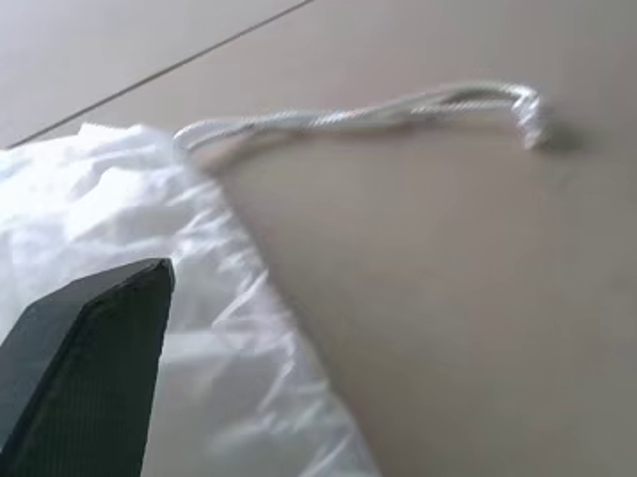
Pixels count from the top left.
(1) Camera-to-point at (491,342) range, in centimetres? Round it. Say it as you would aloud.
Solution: Seventeen centimetres
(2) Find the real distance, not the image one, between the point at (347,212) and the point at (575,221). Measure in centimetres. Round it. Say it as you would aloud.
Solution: Six centimetres
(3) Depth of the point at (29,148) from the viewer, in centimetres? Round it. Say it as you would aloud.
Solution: Twenty-one centimetres
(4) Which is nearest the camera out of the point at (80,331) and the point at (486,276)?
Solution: The point at (80,331)
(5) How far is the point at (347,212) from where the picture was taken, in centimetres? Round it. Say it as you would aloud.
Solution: Twenty-one centimetres
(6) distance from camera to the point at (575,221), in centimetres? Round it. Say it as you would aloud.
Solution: Nineteen centimetres
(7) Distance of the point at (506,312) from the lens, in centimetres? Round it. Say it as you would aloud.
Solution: Eighteen centimetres
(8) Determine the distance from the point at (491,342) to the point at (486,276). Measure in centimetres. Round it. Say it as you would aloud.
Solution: Two centimetres
